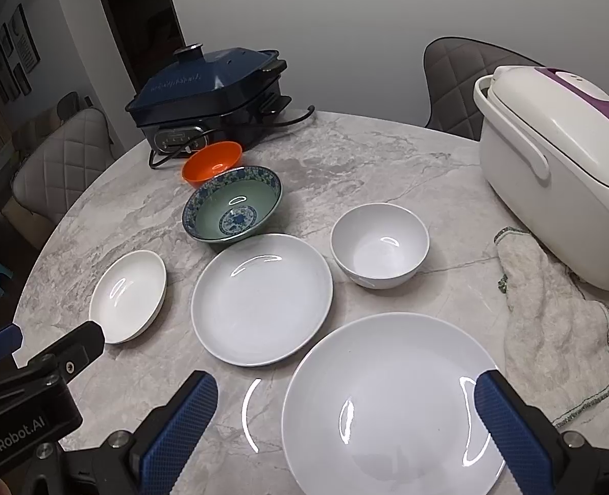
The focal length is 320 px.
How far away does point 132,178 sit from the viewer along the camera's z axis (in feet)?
2.118

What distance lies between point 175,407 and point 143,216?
0.536 meters

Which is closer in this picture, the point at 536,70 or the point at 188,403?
the point at 188,403

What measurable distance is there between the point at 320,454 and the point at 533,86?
0.471 metres

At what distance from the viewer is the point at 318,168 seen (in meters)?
0.519

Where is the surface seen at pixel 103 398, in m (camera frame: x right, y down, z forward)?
(-0.283, 0.191, 0.327)

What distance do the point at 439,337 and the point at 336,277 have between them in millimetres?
142

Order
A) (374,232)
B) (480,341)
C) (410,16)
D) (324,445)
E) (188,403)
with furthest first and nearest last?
(410,16)
(374,232)
(480,341)
(324,445)
(188,403)

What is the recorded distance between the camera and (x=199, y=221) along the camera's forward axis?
44.4 centimetres

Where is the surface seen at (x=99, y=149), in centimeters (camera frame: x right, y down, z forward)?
(-82.4, -40.7, 101.1)

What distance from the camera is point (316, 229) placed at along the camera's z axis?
0.431m

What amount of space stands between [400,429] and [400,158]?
0.421 m

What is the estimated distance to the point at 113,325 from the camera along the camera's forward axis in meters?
0.396

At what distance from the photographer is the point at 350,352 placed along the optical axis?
12.11 inches

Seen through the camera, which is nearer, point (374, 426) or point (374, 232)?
point (374, 426)

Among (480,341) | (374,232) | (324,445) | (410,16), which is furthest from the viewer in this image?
(410,16)

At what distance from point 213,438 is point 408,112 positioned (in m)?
1.010

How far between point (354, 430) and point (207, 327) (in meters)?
0.206

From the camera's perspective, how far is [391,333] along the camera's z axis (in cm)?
30.6

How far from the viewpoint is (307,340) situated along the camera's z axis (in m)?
0.313

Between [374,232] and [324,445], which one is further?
[374,232]

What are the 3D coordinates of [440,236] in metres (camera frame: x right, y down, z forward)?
(0.178, -0.017, 0.386)

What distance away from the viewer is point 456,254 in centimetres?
36.4
